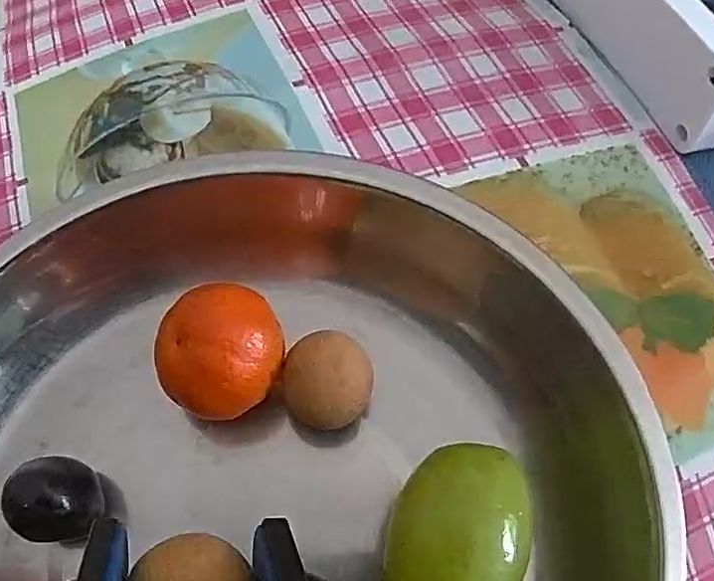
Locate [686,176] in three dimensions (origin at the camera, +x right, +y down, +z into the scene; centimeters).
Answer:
(13.9, -5.0, 22.4)

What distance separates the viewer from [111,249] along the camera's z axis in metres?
0.177

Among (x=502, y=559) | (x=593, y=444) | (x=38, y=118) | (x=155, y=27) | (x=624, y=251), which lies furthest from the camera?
(x=155, y=27)

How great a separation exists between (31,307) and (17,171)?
0.082 m

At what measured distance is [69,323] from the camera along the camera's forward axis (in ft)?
0.584

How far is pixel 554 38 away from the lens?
0.256 metres

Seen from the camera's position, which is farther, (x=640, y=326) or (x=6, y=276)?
(x=640, y=326)

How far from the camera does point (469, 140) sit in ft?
0.737

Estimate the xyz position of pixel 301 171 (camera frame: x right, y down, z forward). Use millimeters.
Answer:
(-15, -35, 176)

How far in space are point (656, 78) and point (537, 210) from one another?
9.3cm

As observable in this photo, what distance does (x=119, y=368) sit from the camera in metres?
0.179

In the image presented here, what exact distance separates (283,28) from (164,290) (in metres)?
0.138

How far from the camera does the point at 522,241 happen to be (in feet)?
0.544

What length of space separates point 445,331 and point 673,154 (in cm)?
13.9

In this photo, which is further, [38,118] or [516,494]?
[38,118]

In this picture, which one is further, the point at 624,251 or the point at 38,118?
the point at 38,118

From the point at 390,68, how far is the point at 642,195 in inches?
4.37

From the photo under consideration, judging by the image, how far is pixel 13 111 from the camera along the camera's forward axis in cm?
23.4

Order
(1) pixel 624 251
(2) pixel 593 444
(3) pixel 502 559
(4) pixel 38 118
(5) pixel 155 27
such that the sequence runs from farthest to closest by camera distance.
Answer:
(5) pixel 155 27
(4) pixel 38 118
(1) pixel 624 251
(2) pixel 593 444
(3) pixel 502 559

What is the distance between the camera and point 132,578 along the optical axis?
0.101 m

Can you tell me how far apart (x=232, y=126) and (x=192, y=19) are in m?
0.074

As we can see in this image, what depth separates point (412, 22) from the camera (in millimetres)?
256

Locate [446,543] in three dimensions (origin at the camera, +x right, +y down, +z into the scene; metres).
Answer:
(0.023, 0.056, 0.131)
